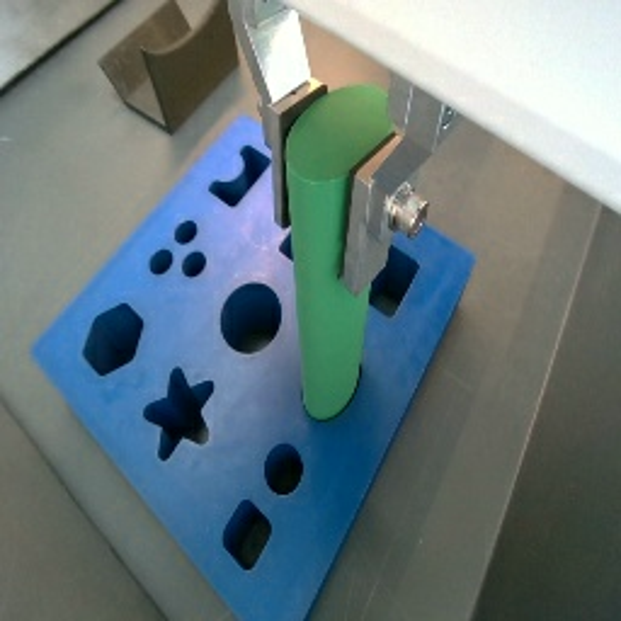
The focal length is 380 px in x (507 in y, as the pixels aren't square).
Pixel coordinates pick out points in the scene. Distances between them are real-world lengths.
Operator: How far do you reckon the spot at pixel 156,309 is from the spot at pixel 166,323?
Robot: 13 mm
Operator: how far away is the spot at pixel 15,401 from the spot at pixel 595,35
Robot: 384 mm
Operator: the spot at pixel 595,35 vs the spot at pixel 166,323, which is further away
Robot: the spot at pixel 166,323
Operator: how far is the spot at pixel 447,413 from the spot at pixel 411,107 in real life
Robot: 221 mm
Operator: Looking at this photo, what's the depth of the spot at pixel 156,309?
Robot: 273 mm
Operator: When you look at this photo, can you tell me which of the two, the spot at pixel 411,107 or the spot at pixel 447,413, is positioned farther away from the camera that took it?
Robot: the spot at pixel 447,413
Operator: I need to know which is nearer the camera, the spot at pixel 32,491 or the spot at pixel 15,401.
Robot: the spot at pixel 32,491
